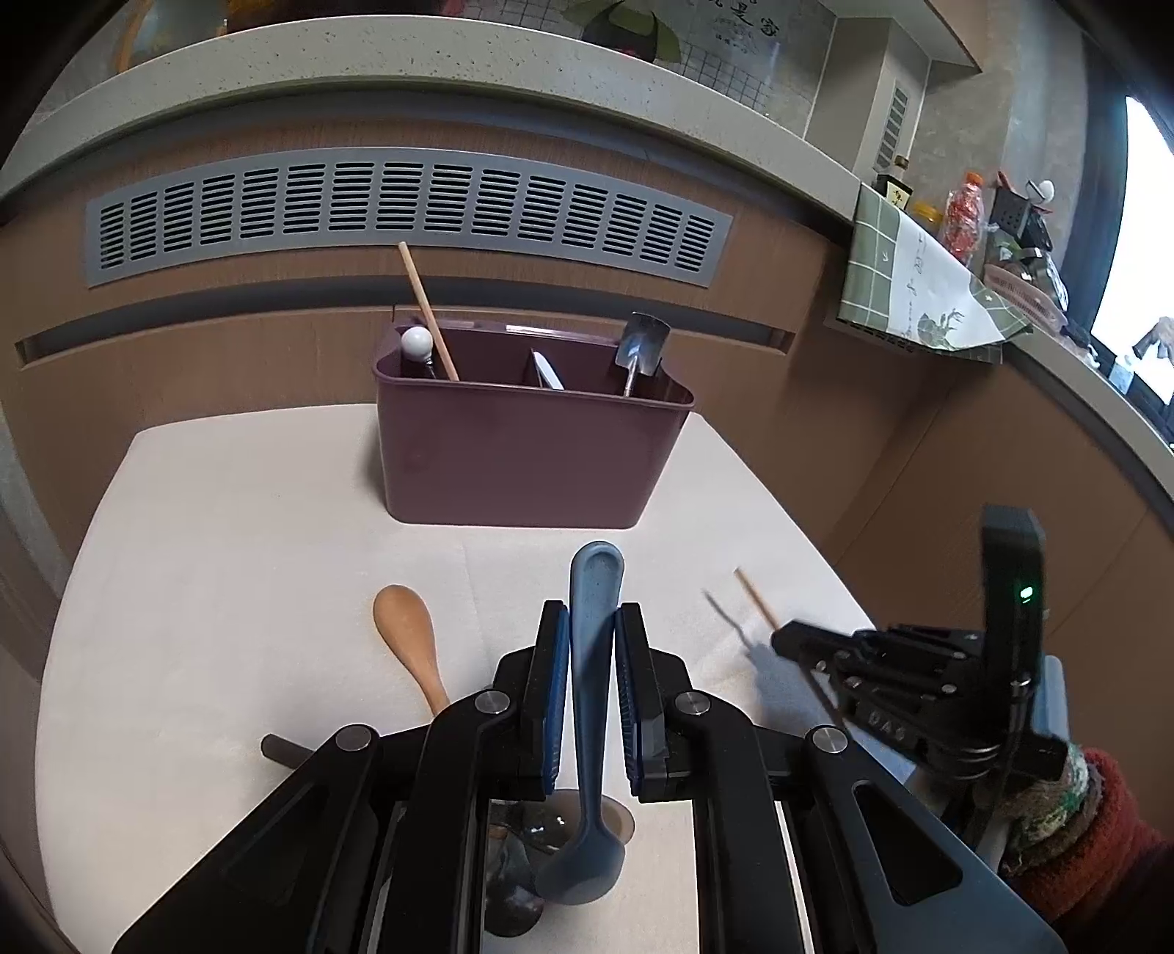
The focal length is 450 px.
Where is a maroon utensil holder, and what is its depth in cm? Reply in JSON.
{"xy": [483, 448], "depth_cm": 24.9}
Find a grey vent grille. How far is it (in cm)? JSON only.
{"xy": [373, 194], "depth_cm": 24.8}
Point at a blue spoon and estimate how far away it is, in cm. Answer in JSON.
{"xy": [593, 577], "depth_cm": 13.6}
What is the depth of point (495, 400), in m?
0.228
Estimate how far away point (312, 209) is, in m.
0.235
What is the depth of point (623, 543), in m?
0.312
